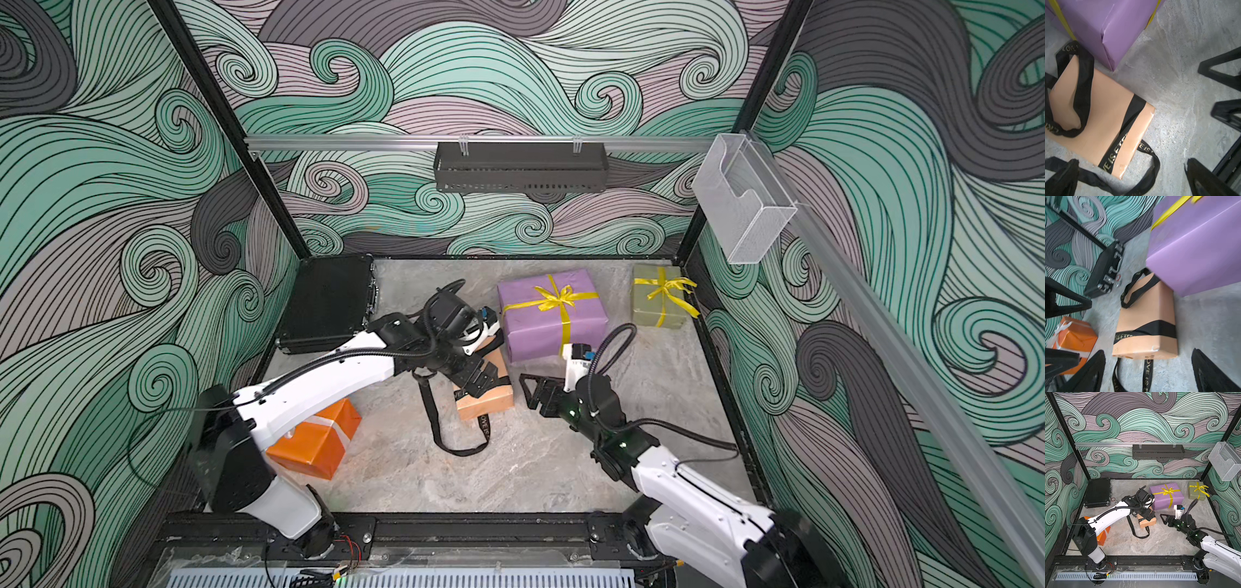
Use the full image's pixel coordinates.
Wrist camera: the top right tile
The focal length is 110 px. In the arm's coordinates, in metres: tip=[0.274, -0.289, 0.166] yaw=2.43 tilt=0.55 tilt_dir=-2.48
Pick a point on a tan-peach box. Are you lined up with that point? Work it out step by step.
Tan-peach box: at (1097, 122)
Going straight down, the gripper lands at: (1126, 136)
Error right in the image ≈ -0.048 m
Error up in the image ≈ 0.022 m
Image right, in the arm's axes = (cos(yaw), sin(yaw)) = (cos(2.43), sin(2.43)) = (-0.757, 0.653)
Image up, in the arm's axes = (-sin(yaw), cos(yaw)) = (-0.653, -0.757)
Move = error right × image right + error up × image up = -0.048 × (-0.757, 0.653) + 0.022 × (-0.653, -0.757) = (0.022, -0.048) m
Target = tip + move = (0.274, -0.289) + (0.022, -0.048) = (0.296, -0.337) m
Length of the move = √(0.022² + (-0.048)²) = 0.053 m
Lined up (within 0.02 m)? 0.053 ≥ 0.02, so no
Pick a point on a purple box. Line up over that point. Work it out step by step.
Purple box: at (1105, 25)
Going straight down, the gripper lands at: (1126, 136)
Error right in the image ≈ -0.027 m
Error up in the image ≈ 0.130 m
Image right, in the arm's axes = (cos(yaw), sin(yaw)) = (cos(2.43), sin(2.43)) = (-0.757, 0.653)
Image up, in the arm's axes = (-sin(yaw), cos(yaw)) = (-0.653, -0.757)
Move = error right × image right + error up × image up = -0.027 × (-0.757, 0.653) + 0.130 × (-0.653, -0.757) = (-0.064, -0.116) m
Target = tip + move = (0.274, -0.289) + (-0.064, -0.116) = (0.210, -0.405) m
Length of the move = √((-0.064)² + (-0.116)²) = 0.132 m
Lined up before moving (within 0.02 m)? 0.132 ≥ 0.02, so no
